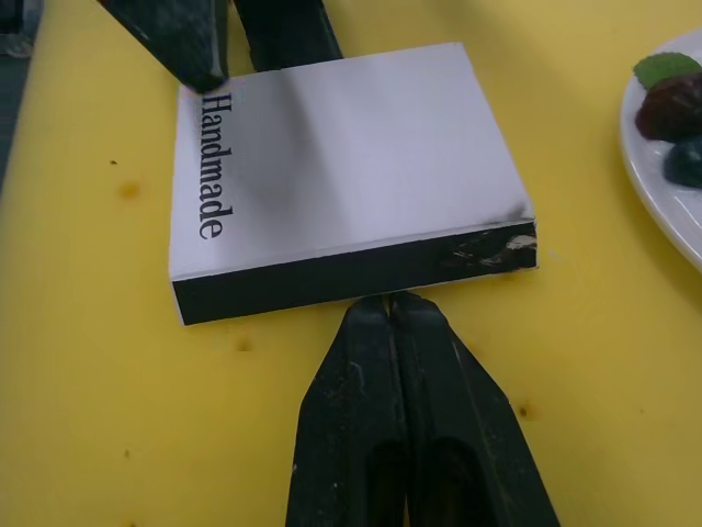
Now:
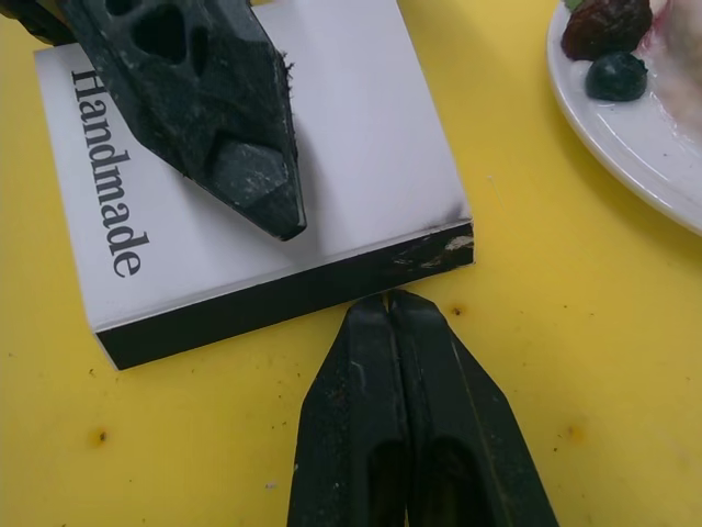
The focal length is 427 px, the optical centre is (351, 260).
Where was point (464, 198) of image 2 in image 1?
moved
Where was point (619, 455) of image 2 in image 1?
out of view
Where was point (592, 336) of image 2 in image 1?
[675, 452]
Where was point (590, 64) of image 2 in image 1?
[670, 146]
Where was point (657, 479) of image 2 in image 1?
out of view
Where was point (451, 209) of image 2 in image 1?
moved
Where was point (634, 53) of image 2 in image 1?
out of view
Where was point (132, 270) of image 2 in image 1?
moved
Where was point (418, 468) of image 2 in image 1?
on the gripper
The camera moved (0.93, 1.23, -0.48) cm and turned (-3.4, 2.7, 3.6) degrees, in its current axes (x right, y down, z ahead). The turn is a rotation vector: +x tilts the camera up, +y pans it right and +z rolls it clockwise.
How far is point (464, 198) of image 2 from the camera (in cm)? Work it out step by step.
Same point in image 1: it moved, so can't triangulate
Depth: about 9.1 cm
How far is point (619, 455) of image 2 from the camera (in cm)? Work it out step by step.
Same point in image 1: out of view, so can't triangulate
Depth: about 8.3 cm
